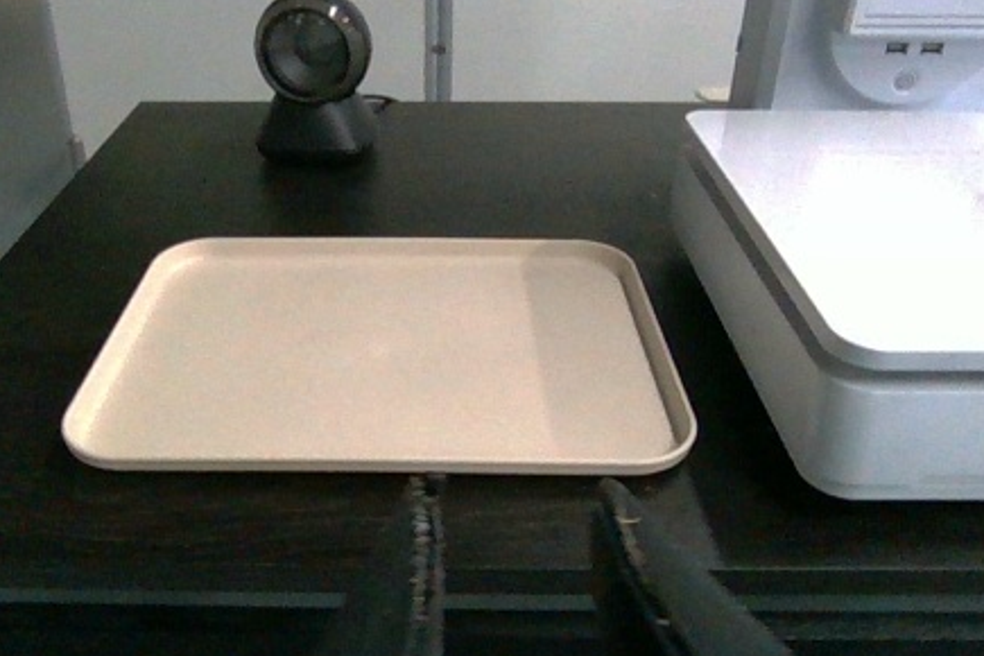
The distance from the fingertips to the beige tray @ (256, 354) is 415 millimetres.
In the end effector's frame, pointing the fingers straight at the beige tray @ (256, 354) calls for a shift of 103 millimetres to the left and 208 millimetres down.
